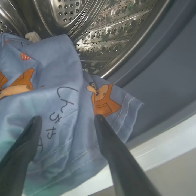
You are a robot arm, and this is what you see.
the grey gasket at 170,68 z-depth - 11 centimeters
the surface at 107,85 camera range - 14 centimeters
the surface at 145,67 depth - 13 centimeters
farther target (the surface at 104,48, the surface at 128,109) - the surface at 104,48
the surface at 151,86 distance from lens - 12 centimeters
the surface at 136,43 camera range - 14 centimeters
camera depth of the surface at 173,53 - 11 centimeters
